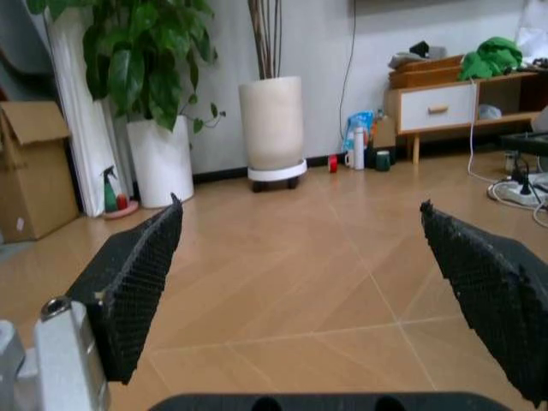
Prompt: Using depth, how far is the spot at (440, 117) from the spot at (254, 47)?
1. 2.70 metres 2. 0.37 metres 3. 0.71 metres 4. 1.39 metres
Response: 4

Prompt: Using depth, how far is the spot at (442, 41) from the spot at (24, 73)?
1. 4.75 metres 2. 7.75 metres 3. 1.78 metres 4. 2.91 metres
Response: 4

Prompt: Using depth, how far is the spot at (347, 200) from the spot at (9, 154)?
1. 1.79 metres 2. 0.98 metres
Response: 1

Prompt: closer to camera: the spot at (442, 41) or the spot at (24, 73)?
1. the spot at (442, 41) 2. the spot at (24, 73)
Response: 2

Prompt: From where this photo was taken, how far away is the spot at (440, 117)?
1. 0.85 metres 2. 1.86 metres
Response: 2

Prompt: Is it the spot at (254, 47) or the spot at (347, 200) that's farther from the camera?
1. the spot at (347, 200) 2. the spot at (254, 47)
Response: 2

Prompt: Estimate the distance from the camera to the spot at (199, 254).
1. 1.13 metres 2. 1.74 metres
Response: 1

